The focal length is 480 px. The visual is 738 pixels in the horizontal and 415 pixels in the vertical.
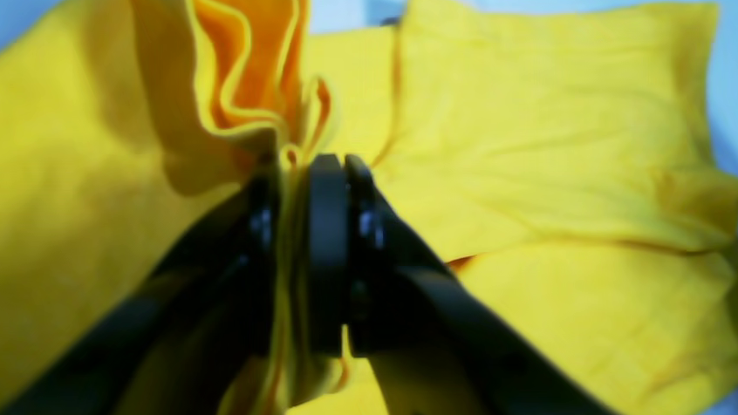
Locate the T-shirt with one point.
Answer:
(243,33)

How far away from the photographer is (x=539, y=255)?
9.24 inches

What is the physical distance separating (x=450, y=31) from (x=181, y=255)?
196mm

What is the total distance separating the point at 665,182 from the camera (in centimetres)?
28.8

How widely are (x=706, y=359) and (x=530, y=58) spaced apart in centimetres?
17.7

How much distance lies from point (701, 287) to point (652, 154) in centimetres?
7.6

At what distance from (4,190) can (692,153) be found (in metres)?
0.35

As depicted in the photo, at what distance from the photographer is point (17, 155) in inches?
4.76

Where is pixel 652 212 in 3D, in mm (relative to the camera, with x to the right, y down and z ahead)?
(150, 2, 276)

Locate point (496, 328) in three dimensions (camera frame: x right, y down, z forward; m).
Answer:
(0.018, 0.017, 0.071)

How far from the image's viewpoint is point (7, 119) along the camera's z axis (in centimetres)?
12.0

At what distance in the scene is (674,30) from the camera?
0.32m

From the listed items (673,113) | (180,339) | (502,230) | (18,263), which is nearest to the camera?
(180,339)

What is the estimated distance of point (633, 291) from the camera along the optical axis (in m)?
0.26

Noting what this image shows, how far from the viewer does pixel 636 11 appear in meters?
0.31

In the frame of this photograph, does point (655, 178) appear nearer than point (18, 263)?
No

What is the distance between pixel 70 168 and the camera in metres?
0.13
